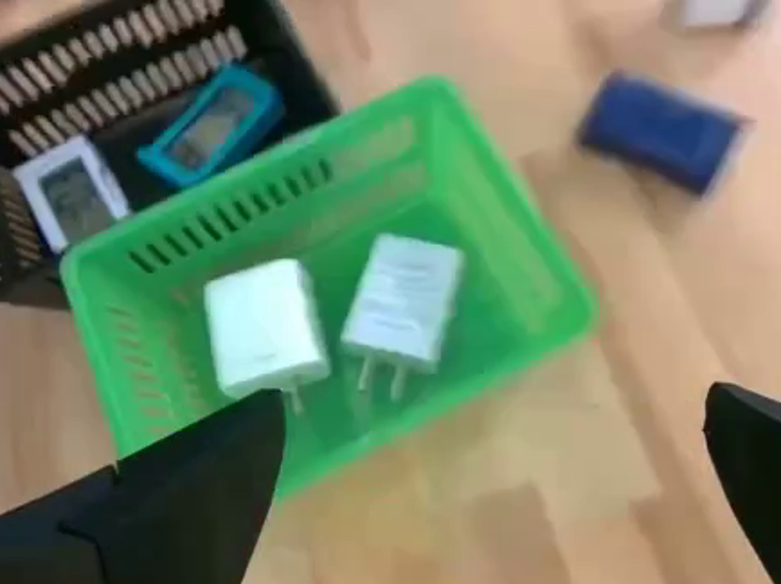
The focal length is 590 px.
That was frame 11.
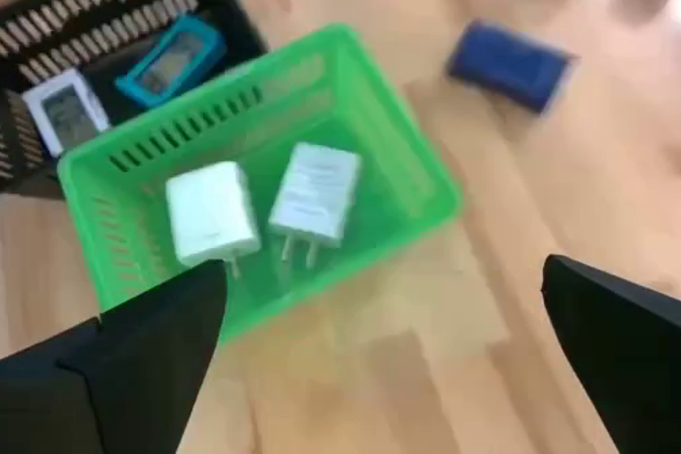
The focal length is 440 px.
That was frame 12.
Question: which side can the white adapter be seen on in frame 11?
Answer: left

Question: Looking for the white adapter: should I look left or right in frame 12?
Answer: left

